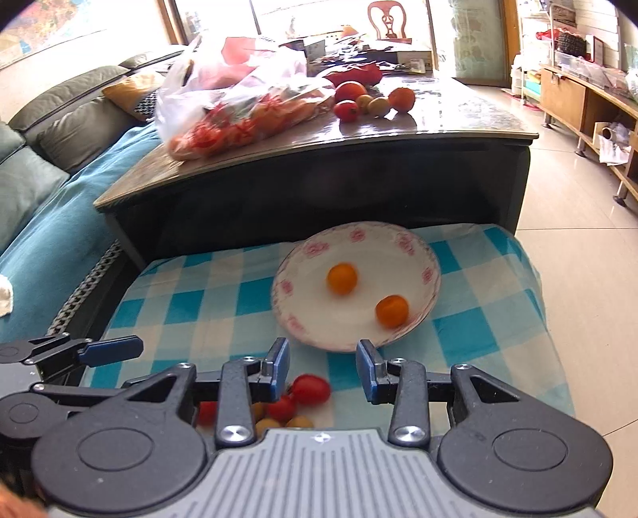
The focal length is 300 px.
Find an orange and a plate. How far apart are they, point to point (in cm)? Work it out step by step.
Orange: pixel (393, 310), depth ≈ 27.3 cm
Plate: pixel (393, 261), depth ≈ 34.4 cm
Difference in the image plane ≈ 5.2 cm
Depth difference = 34.4 - 27.3 = 7.1 cm
Total distance = sqrt(difference in the image plane^2 + depth difference^2) = sqrt(5.2^2 + 7.1^2) = 8.8 cm
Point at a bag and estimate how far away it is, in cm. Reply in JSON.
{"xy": [238, 94], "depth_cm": 31.5}
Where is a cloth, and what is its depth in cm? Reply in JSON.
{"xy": [202, 310], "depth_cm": 37.3}
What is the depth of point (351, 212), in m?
0.38
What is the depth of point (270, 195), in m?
0.37
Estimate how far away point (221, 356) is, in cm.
31.8
